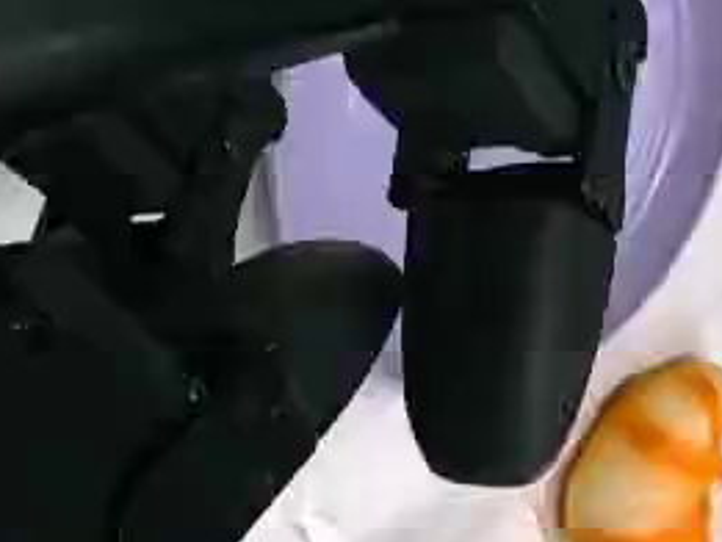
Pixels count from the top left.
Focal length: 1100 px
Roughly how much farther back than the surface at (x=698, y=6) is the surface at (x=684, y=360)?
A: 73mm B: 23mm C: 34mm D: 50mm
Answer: A
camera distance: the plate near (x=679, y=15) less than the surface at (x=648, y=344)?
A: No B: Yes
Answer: B
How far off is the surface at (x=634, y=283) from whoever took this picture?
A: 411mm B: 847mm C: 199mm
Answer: A
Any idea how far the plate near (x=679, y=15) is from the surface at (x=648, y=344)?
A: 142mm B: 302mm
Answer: A
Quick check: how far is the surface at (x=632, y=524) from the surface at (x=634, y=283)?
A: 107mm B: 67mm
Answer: A
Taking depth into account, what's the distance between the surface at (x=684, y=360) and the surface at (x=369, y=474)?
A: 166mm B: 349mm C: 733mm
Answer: A
